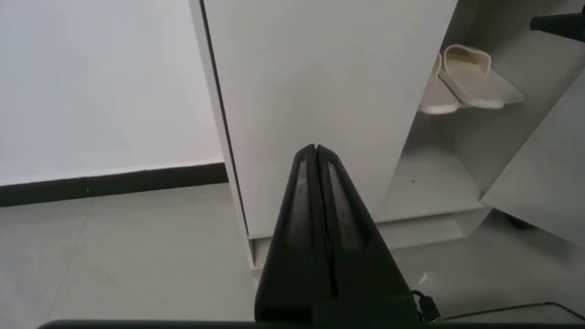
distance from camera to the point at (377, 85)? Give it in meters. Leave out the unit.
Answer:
0.327
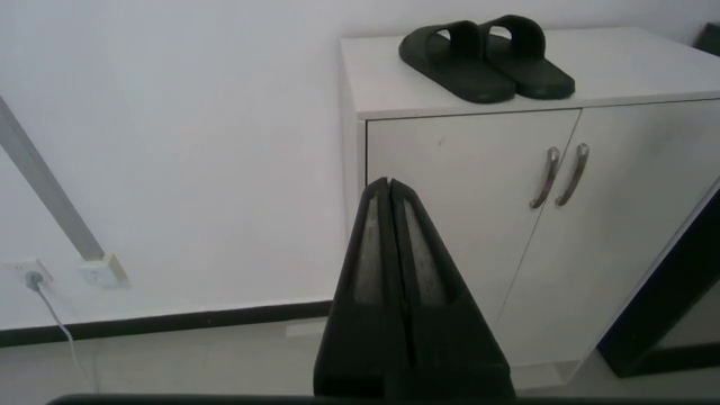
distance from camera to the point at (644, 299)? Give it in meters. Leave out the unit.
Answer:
0.746
